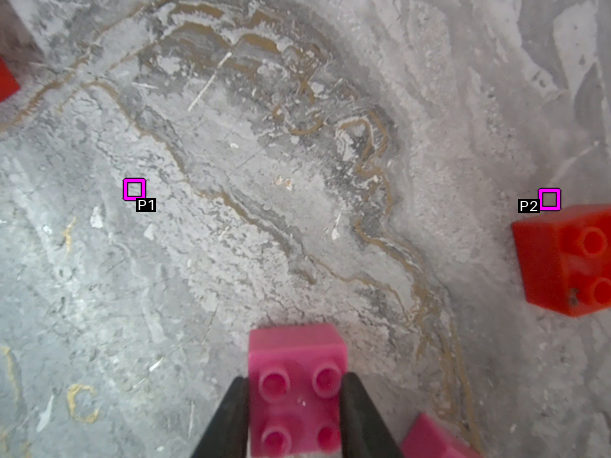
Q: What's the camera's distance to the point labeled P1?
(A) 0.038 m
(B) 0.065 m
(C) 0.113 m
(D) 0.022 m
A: (C) 0.113 m
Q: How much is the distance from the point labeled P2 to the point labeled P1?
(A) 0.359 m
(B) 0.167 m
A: (B) 0.167 m
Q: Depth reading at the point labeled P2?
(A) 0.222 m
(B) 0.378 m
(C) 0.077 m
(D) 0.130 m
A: (D) 0.130 m
